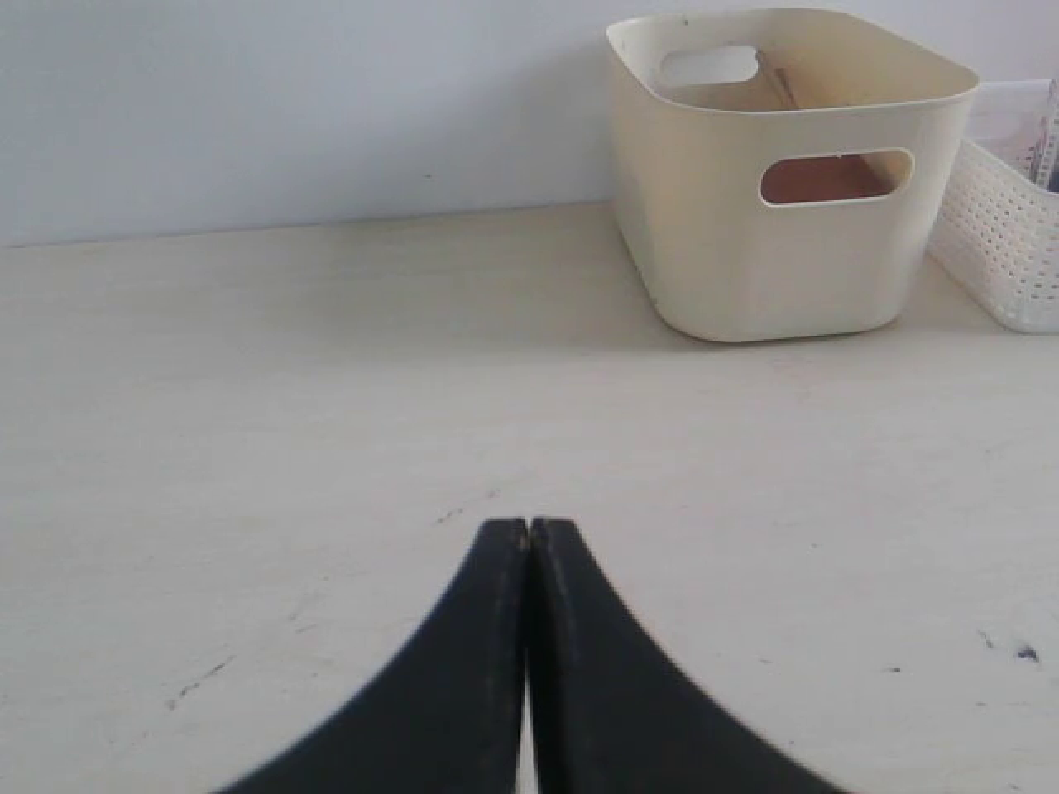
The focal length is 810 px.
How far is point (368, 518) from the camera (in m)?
0.38
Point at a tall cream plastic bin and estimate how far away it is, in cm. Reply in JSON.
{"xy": [778, 250], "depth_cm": 44.9}
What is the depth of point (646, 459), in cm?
40.6
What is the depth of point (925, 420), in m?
0.42
